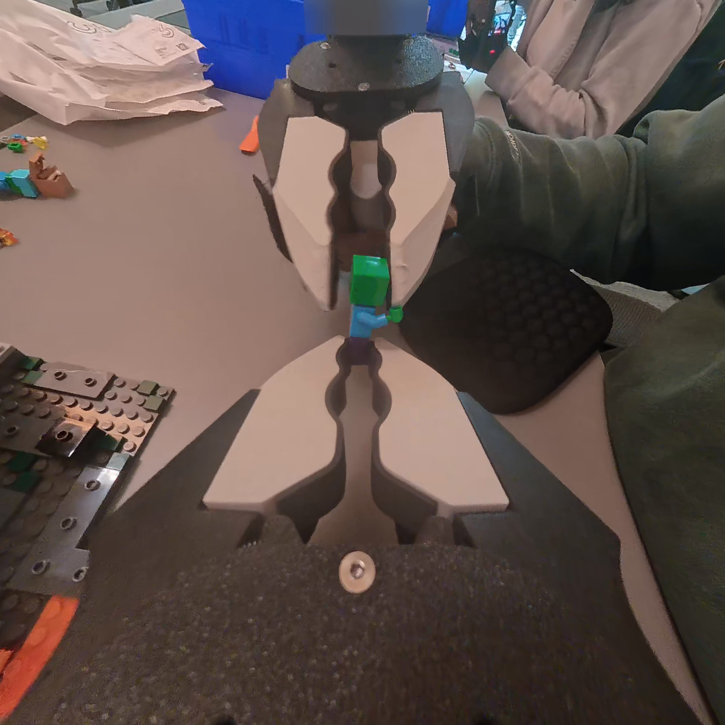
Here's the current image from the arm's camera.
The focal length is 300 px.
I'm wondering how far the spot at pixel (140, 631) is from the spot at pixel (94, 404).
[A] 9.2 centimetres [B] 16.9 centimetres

[B]

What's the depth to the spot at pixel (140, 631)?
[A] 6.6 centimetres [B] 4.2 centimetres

[B]

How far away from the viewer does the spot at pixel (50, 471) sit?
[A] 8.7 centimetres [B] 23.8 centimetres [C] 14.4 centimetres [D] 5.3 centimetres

[C]

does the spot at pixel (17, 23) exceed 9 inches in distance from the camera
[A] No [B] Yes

[B]

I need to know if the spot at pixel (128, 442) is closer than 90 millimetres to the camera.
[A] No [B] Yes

[A]

